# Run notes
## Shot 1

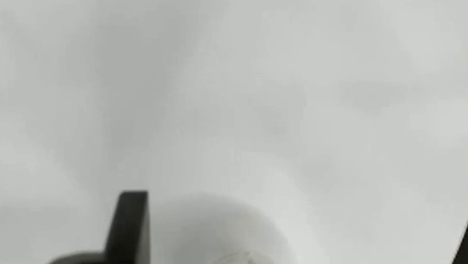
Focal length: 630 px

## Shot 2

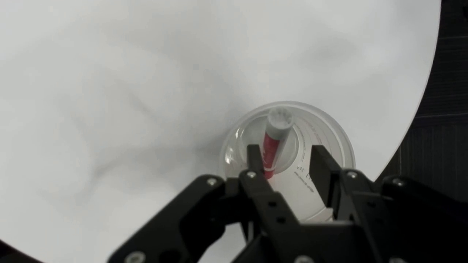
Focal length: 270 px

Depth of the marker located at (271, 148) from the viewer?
0.203 metres
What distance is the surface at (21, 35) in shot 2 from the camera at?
0.278 metres
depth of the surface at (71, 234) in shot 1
0.461 metres
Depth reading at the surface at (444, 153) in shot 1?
0.481 metres
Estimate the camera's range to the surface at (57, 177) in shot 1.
0.459 metres
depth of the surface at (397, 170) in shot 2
1.036 metres
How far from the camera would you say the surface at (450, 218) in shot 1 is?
0.484 metres
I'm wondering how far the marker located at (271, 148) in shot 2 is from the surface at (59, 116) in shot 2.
0.233 metres
